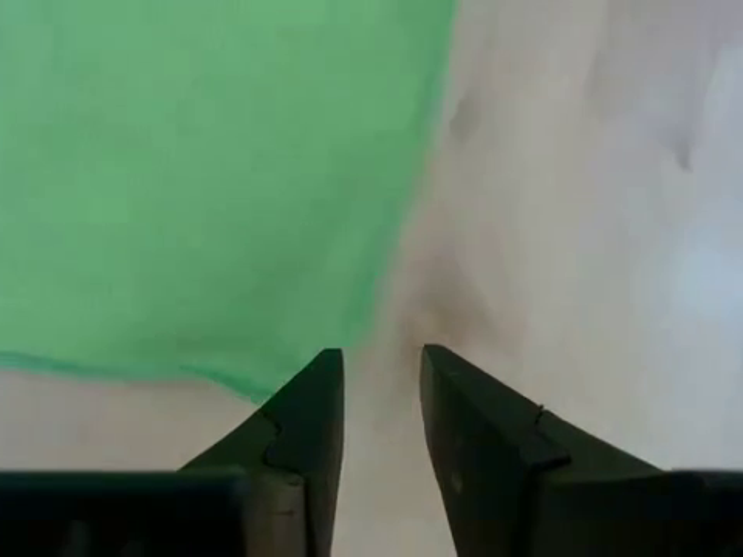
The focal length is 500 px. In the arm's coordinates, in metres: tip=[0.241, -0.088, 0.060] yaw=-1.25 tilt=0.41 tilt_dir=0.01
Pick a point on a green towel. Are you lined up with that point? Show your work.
Green towel: pixel (127, 164)
Where the gripper would land: (338, 348)
Offset right in the picture ≈ -0.067 m
Offset up in the picture ≈ 0.058 m
Picture right, in the arm's axes = (cos(yaw), sin(yaw)) = (cos(-1.25), sin(-1.25)) = (0.315, -0.949)
Picture up, in the arm's axes = (-sin(yaw), cos(yaw)) = (0.949, 0.315)
Move = offset right · picture right + offset up · picture up = -0.067 · (0.315, -0.949) + 0.058 · (0.949, 0.315) = (0.034, 0.082) m
Target = tip + move = (0.241, -0.088) + (0.034, 0.082) = (0.275, -0.006) m
Distance to move = √(0.034² + 0.082²) = 0.089 m
Lined up (within 0.02 m)? 0.089 ≥ 0.02, so no
